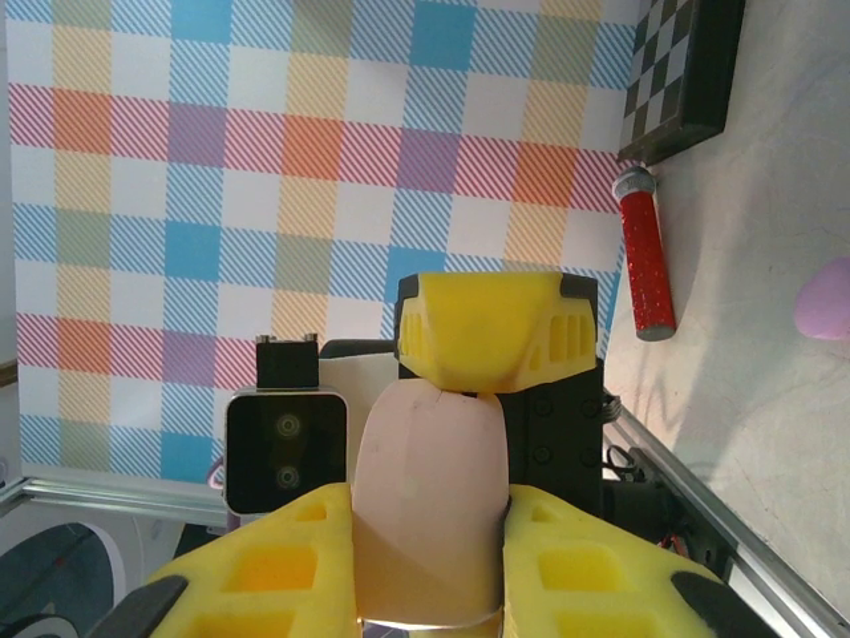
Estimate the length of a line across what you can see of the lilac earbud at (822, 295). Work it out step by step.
Actual span ≈ 4.3 cm
Opposite edges: (822, 270), (822, 338)
Span in the image = 338 - 270 = 68 px
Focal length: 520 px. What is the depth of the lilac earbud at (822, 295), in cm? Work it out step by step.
Depth = focal length × actual span / span in the image = 520 × 4.3 / 68 = 32.9 cm
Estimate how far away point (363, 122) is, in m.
0.769
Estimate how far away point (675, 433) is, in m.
0.536
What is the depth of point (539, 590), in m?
0.060
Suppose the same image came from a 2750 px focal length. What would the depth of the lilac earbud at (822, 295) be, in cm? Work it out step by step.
Depth = focal length × actual span / span in the image = 2750 × 4.3 / 68 = 173.9 cm
